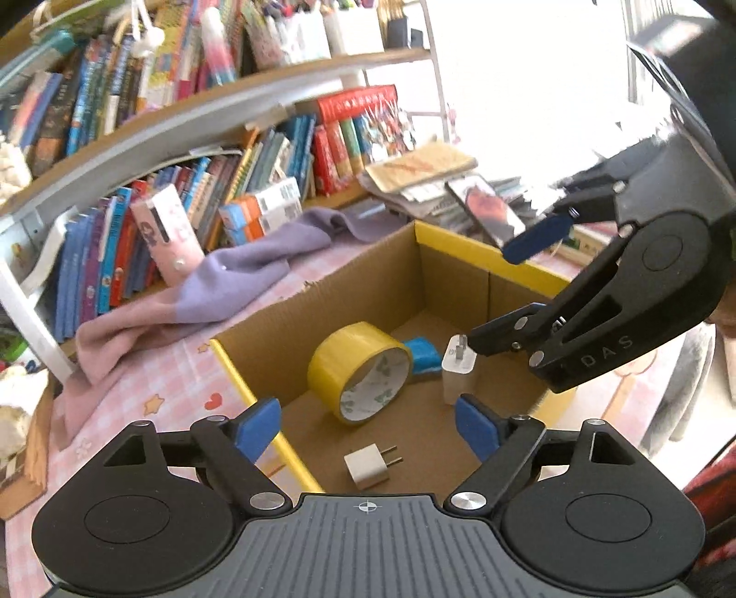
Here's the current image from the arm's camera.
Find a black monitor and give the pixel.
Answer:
No black monitor in view, so I can't say.
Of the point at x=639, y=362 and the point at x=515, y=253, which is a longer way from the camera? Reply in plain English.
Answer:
My answer is the point at x=639, y=362.
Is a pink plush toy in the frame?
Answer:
no
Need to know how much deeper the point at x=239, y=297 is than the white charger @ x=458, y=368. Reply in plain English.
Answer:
The point at x=239, y=297 is 20.7 cm farther back.
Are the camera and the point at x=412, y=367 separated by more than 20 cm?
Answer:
yes
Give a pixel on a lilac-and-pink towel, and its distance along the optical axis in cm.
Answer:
x=221, y=285, 46.9 cm
